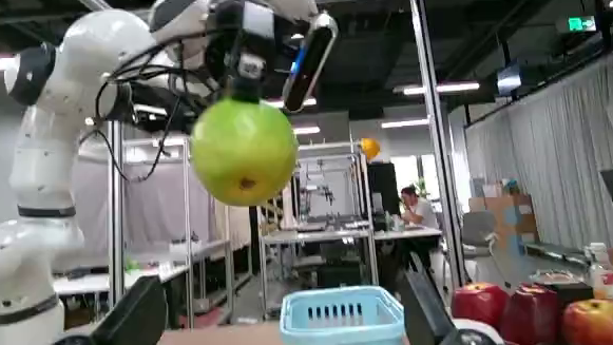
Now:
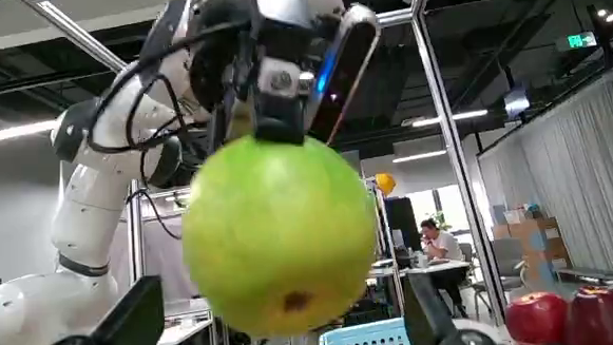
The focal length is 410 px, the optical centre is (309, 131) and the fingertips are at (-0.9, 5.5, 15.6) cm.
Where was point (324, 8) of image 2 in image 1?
[301, 13]
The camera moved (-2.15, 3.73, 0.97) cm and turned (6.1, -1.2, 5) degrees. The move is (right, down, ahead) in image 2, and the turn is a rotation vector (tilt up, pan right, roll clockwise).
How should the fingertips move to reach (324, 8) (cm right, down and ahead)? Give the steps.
In image 1: (301, 13)
Lens distortion: small
With the camera's turn undone = (301, 13) rotated by (-6.1, 1.2, -5) degrees = (302, 60)
Disparity in y = 60 - 8 = 52 px
Pixels from centre = 60 - 131 = -71 px
Depth = (focal length * move down - pixels from centre * move ahead) / disparity = (410 * 3.73 - (-71) * 0.97) / 52 = (1529.3 - (-68.87)) / 52 = 1598.17 / 52 = 30.7 cm
Right of the camera = (x - centre x) * depth / focal length = (324 - 309) * 30.7 / 410 = 1.1 cm
Down from the camera = (y - centre y) * depth / focal length = (8 - 131) * 30.7 / 410 = -9.2 cm
Offset = (right, down, depth) - fingertips = (1.1, -9.2, 30.7) - (-0.9, 5.5, 15.6) = (2.0, -14.7, 15.1) cm
Would closing now pinch that exact spot? no
